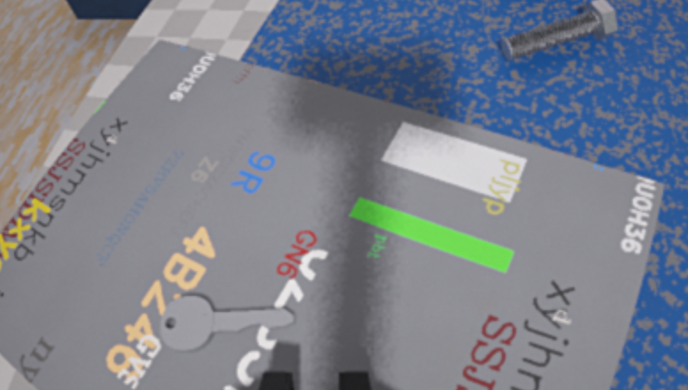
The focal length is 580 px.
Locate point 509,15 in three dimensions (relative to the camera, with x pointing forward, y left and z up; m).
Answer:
(0.245, -0.075, 0.081)

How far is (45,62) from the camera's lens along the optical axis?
1.478m

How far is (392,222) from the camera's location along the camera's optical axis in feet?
0.618

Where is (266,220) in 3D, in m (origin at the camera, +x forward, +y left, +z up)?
(0.198, 0.026, -0.009)

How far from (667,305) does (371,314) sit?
9.5 cm

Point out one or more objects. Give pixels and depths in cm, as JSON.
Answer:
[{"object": "bolt", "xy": [564, 31], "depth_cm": 21.9}, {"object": "book", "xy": [366, 272], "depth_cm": 18.0}, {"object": "key", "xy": [208, 323], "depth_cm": 17.7}]

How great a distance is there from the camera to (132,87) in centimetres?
24.9

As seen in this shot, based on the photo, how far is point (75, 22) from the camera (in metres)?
1.560

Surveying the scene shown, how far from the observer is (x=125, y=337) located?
182 mm

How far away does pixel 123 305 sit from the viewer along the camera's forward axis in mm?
189

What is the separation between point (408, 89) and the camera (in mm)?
231

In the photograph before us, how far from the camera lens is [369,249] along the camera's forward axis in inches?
7.27
